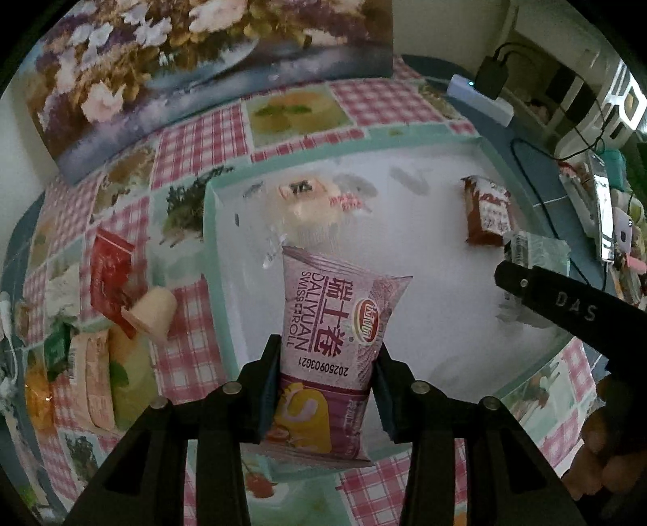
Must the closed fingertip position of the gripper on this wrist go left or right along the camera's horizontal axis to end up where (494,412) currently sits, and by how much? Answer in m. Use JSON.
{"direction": "right", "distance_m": 0.055}

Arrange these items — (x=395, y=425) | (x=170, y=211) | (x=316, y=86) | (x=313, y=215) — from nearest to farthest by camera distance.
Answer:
(x=395, y=425)
(x=313, y=215)
(x=170, y=211)
(x=316, y=86)

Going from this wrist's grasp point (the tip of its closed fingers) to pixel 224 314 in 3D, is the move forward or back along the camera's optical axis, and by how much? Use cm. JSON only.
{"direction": "forward", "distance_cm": 2.6}

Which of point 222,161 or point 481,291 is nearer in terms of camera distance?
point 481,291

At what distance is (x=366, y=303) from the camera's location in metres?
0.098

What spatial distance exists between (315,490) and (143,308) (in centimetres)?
18.8

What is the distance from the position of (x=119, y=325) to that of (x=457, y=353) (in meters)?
0.285

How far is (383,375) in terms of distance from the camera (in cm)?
8.5

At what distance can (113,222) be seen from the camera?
8.37 inches

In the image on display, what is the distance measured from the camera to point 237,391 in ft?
0.239

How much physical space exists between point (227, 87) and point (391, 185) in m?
0.271

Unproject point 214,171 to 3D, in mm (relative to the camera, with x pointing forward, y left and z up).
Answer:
(225, 112, 111)

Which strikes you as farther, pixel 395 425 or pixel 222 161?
pixel 222 161

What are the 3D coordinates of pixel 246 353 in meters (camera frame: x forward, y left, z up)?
(0.165, 0.054, -0.054)

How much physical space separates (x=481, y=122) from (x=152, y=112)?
486 mm

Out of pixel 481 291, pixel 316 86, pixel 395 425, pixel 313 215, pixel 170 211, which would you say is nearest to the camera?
pixel 395 425

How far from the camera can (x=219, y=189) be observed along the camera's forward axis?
0.192 metres

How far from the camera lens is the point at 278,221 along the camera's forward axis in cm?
15.4

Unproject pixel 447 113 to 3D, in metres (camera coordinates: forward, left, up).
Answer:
(0.256, -0.173, 0.227)

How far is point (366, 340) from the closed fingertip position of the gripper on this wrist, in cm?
4.3

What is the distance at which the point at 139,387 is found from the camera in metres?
0.159

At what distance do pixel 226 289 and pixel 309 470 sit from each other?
149 millimetres

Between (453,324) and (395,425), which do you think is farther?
(453,324)

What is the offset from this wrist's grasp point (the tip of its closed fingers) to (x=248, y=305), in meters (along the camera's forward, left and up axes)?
(0.047, 0.055, 0.014)

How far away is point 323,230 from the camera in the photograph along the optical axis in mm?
154

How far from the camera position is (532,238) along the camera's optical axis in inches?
5.17

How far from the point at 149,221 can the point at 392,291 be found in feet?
0.804
